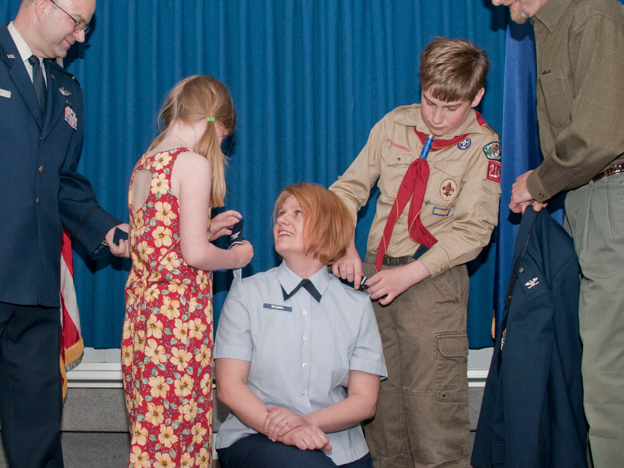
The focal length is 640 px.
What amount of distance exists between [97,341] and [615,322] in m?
2.16

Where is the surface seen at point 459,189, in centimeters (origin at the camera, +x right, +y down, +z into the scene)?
(51, -16, 224)

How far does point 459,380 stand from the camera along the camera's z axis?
86.2 inches

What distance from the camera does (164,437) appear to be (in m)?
1.82

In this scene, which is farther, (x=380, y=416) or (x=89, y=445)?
(x=89, y=445)

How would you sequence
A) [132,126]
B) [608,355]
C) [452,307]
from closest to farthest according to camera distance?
[608,355], [452,307], [132,126]

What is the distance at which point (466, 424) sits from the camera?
219 centimetres

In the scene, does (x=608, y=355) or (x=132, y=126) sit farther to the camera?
(x=132, y=126)

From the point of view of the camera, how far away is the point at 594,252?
189cm

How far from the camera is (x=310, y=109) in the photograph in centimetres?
295

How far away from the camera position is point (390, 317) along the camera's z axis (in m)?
2.26

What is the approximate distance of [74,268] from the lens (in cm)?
297

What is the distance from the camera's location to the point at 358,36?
9.71 feet

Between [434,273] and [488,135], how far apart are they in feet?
1.74

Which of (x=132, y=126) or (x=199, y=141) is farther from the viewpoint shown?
(x=132, y=126)

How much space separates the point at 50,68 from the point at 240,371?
49.9 inches

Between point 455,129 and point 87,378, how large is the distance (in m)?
1.84

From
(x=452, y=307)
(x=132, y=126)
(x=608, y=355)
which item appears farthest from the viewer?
(x=132, y=126)

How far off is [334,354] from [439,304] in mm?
491

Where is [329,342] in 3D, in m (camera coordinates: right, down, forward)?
(0.05, 0.32, 1.89)

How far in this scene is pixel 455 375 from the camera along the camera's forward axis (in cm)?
218

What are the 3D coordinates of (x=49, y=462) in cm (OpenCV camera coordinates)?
(-85, 74, 207)

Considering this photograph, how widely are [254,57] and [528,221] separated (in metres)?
1.55
